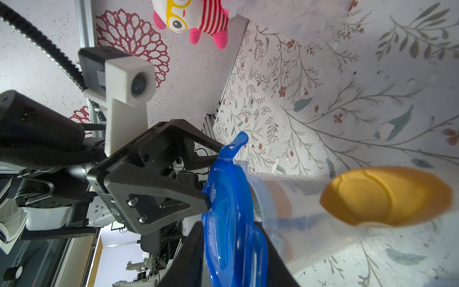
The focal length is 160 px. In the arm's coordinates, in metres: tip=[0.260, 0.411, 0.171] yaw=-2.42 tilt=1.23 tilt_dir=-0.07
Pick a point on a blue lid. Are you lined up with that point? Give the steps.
Blue lid: pixel (235, 241)
Where the gripper would land, going straight down: (230, 231)
Offset right in the picture ≈ 0.008 m
Offset up in the picture ≈ -0.003 m
Picture right, in the arm's axes = (cos(yaw), sin(yaw)) = (cos(-2.42), sin(-2.42)) = (-0.751, -0.661)
Picture up, in the arm's axes = (-sin(yaw), cos(yaw)) = (0.661, -0.751)
Move = offset right * picture right + offset up * picture up = 0.008 * (-0.751, -0.661) + (-0.003) * (0.661, -0.751) = (-0.008, -0.003) m
New position = tip + move = (0.260, 0.411) + (-0.008, -0.003) = (0.252, 0.408) m
Distance to move = sqrt((-0.008)^2 + (-0.003)^2) = 0.009 m
Lined up (within 0.02 m)? 0.009 < 0.02, so yes
